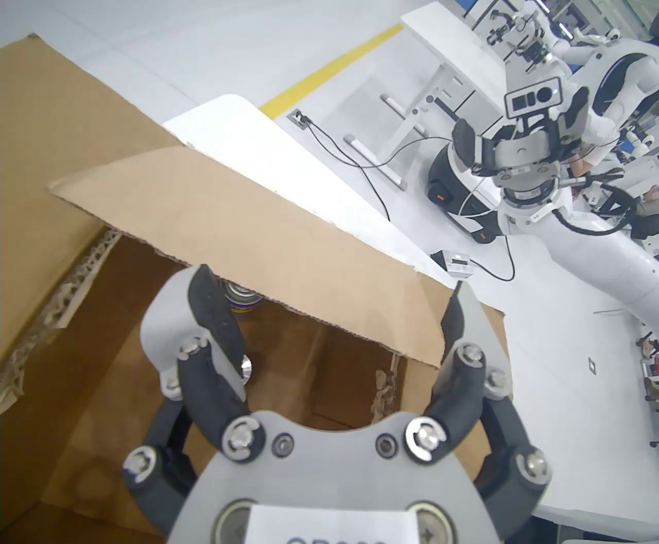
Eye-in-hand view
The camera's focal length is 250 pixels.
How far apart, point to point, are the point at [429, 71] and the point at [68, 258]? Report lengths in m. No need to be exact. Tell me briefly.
Somewhere around 3.29 metres.
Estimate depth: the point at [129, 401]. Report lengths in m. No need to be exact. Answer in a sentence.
The camera is 0.23 metres from the point at [129, 401].
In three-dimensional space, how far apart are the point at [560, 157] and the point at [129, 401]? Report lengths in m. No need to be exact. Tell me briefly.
Just about 0.52 metres.
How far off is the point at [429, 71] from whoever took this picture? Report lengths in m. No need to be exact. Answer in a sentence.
I'd say 2.43 metres.
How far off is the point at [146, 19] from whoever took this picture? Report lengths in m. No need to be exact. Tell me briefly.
About 1.13 metres.
